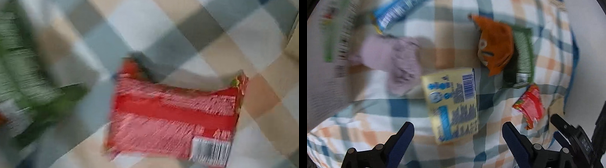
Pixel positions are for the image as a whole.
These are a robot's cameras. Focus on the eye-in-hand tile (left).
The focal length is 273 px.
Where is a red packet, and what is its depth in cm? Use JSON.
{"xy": [177, 117], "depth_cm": 19.9}
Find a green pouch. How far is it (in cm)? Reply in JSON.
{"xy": [8, 64], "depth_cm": 19.8}
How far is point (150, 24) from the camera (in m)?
0.219
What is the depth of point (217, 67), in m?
0.214
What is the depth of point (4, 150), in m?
0.234
